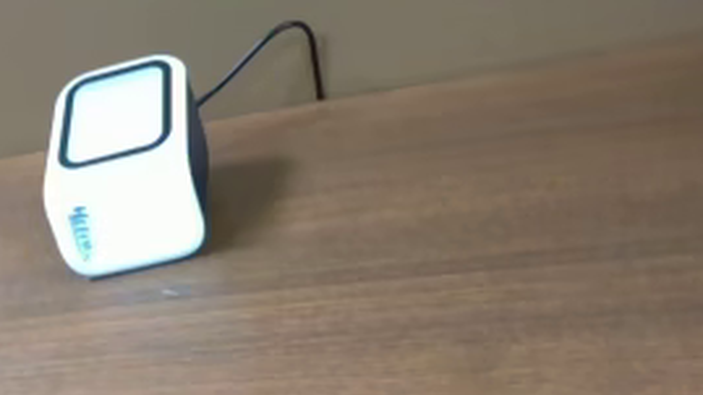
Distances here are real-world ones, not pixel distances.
What's the length of the vector from the spot at (210, 213) to the spot at (280, 71)? -> Around 0.151 m
What's the length of the vector from the spot at (419, 79) to the spot at (466, 249)? -> Around 0.219 m
What's the length of the vector from the spot at (220, 129) to the spot at (476, 189)? -> Around 0.229 m
Compute the depth of the spot at (257, 393) in camera coordinates. -> Around 0.380 m
what depth is the spot at (476, 189) at -> Around 0.486 m
Tell me the distance from the camera to the spot at (210, 213). -> Around 0.530 m
